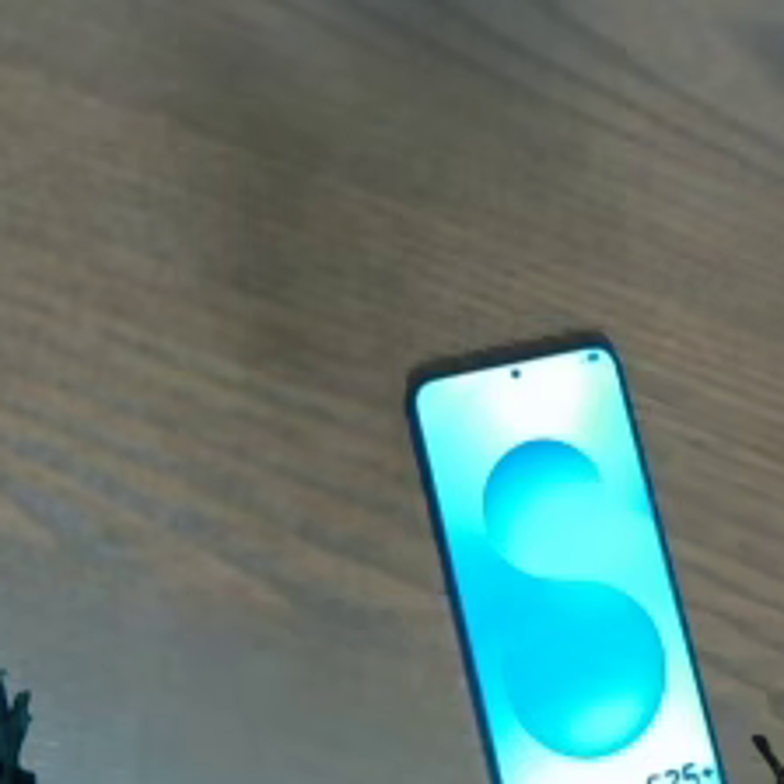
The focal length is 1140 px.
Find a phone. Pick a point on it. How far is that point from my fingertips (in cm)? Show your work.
Where the fingertips would meet: pixel (399, 731), depth: about 9.5 cm
Phone: pixel (593, 712), depth: about 35.9 cm
Forward = object depth - fingertip depth = 35.9 - 9.5 = 26.4 cm
Right of the fingertips: about 5.9 cm
Down from the fingertips: about 8.7 cm
Distance = sqrt(forward^2 + right^2 + down^2) = sqrt(26.4^2 + 5.9^2 + 8.7^2) = 28.4 cm
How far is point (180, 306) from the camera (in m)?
0.365
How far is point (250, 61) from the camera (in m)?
0.388
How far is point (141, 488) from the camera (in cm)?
35.0
